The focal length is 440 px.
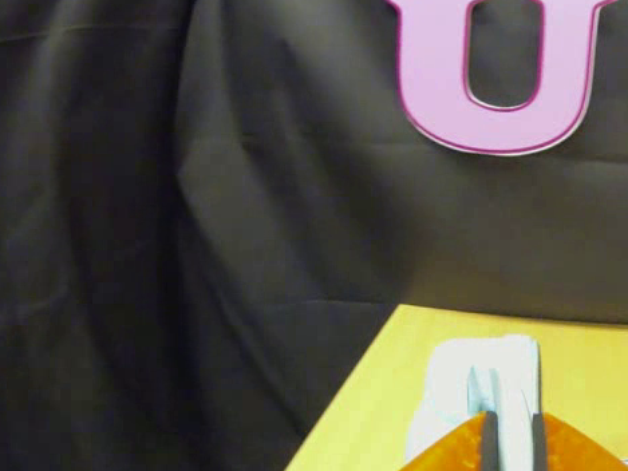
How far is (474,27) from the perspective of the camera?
0.516 metres

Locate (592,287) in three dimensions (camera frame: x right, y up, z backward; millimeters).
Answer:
(451, -102, -590)

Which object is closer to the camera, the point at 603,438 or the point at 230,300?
the point at 603,438

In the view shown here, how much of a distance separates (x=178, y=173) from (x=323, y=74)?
354 millimetres

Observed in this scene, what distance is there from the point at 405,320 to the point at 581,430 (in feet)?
1.279

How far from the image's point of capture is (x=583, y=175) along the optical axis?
1.714ft

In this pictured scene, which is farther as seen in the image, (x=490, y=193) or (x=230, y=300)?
(x=230, y=300)

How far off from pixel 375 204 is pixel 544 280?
0.327 metres

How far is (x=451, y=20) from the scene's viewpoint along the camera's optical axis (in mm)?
529

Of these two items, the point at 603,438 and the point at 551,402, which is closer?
the point at 603,438

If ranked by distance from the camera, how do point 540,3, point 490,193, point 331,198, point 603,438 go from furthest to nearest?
point 331,198 > point 490,193 > point 540,3 > point 603,438

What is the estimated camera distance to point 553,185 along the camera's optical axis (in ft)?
1.816

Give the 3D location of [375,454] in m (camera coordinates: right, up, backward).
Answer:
(0.048, -0.309, -0.479)

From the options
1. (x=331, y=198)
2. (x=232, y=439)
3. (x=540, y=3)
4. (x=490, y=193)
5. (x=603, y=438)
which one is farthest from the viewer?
(x=232, y=439)

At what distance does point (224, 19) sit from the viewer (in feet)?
2.422

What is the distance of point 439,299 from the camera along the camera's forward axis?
0.761 m

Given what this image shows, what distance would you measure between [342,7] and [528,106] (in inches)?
14.02

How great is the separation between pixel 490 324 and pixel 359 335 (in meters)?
0.295

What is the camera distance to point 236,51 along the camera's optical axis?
29.53 inches

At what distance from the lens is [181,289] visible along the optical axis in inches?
33.47

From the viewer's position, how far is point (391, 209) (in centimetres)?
72.3

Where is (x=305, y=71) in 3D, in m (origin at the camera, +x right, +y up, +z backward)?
(-0.037, 0.307, -0.692)

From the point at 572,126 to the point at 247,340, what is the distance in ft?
2.670
